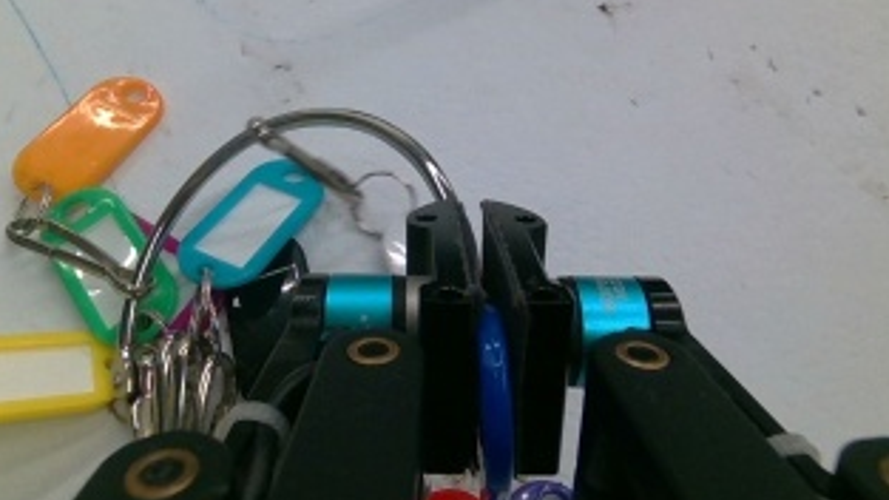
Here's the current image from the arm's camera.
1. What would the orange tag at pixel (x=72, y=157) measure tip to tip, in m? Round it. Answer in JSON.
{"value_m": 0.05}
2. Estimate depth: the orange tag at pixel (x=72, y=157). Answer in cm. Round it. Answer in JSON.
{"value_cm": 17}
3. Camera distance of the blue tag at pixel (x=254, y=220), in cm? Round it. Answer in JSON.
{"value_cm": 16}
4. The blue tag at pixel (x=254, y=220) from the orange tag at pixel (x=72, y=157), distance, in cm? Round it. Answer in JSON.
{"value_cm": 6}
